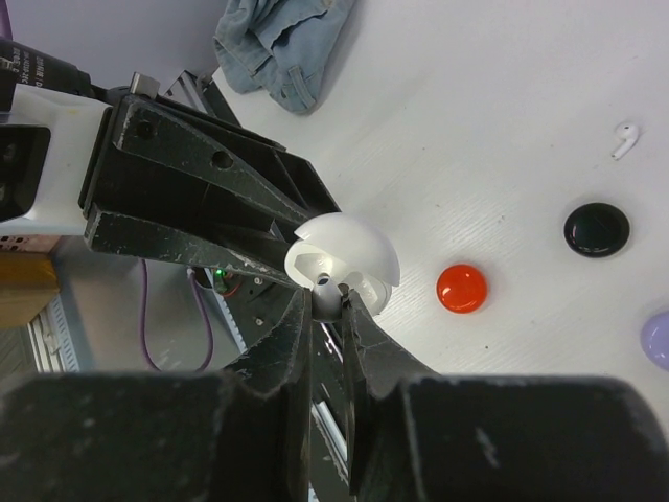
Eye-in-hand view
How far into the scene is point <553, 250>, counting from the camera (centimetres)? It's about 37.9 centimetres away.
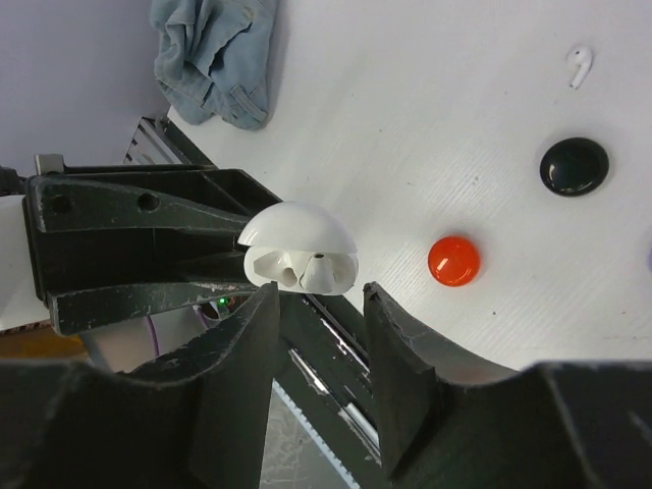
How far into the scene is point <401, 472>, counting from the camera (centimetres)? It's about 8.2 centimetres away.
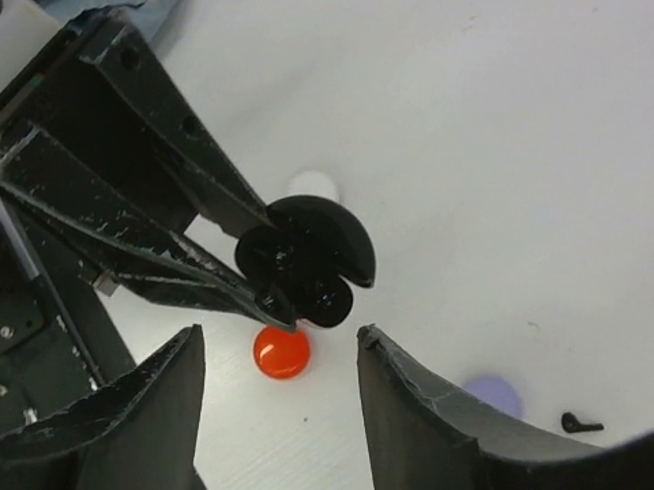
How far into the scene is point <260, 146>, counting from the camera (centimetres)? It's about 52.0 centimetres away.
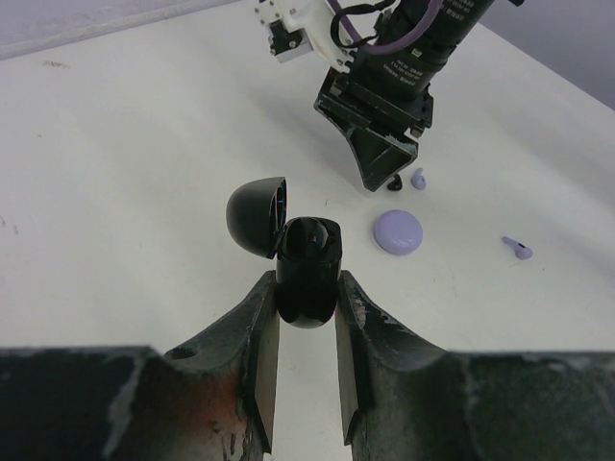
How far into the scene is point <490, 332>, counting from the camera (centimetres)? It's about 35.1 centimetres away.
